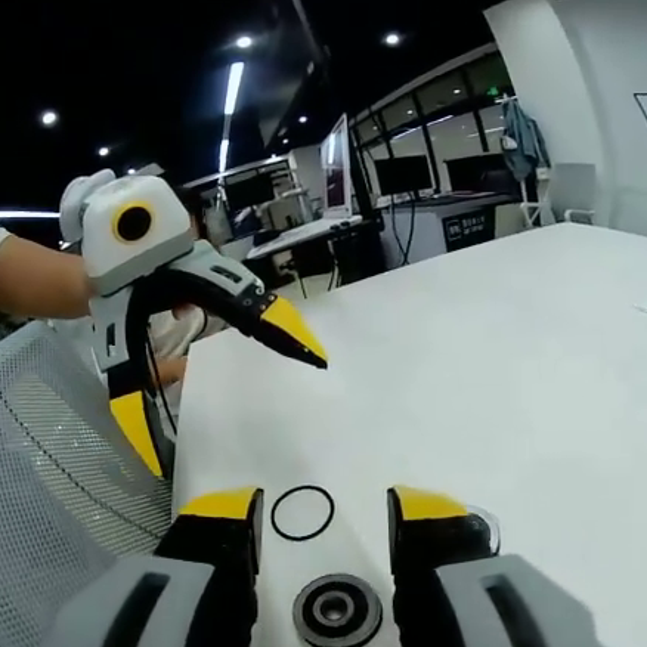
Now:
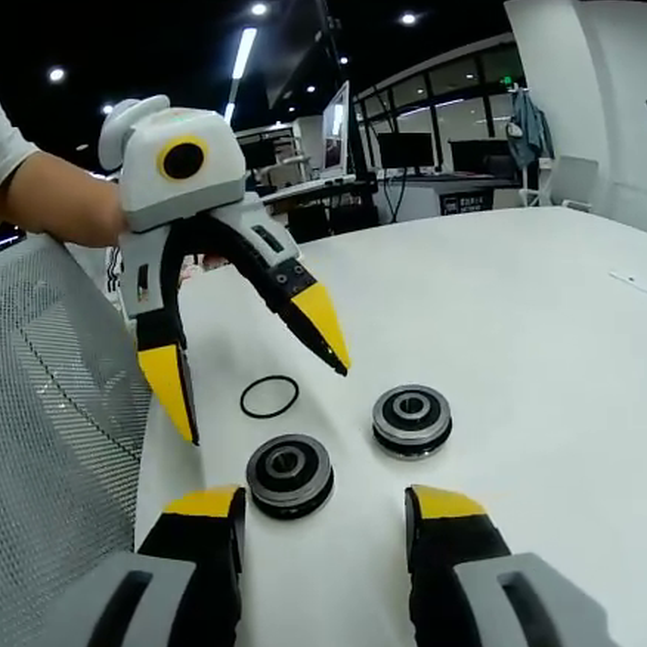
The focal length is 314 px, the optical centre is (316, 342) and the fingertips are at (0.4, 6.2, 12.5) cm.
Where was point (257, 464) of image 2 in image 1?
[304, 605]
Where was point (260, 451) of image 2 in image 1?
[306, 593]
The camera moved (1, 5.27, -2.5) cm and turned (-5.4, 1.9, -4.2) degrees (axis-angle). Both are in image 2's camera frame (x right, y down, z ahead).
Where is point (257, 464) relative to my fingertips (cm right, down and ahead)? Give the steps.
In image 1: (304, 605)
Lens distortion: too large to triangulate
Depth by eye ~ 14.3 cm
Right of the camera ~ -2.8 cm
Down from the camera ~ 5.9 cm
From the fingertips = (right, down, depth) - fingertips = (-2.8, 5.9, 14.3) - (0.4, 6.2, 12.5) = (-3.2, -0.3, 1.8) cm
Between the fingers? no
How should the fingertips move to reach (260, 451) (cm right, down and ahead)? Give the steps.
In image 1: (306, 593)
Lens distortion: too large to triangulate
Depth by eye ~ 15.2 cm
Right of the camera ~ -2.8 cm
Down from the camera ~ 5.6 cm
From the fingertips = (right, down, depth) - fingertips = (-2.8, 5.6, 15.2) - (0.4, 6.2, 12.5) = (-3.2, -0.6, 2.7) cm
Between the fingers? no
